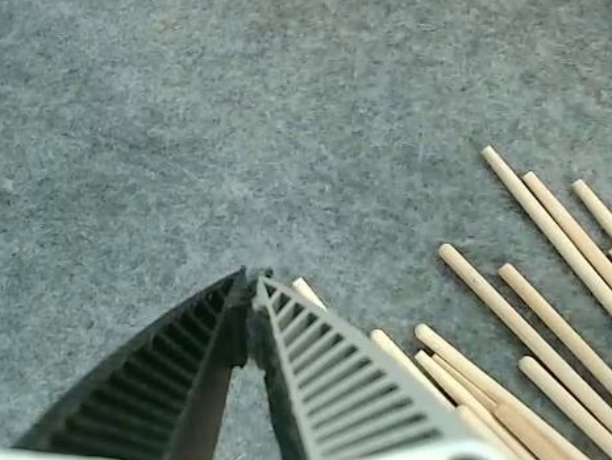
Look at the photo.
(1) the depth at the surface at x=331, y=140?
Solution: 232mm.
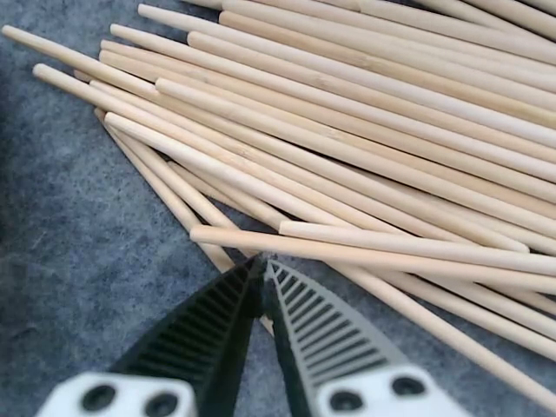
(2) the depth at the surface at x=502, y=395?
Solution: 126mm.
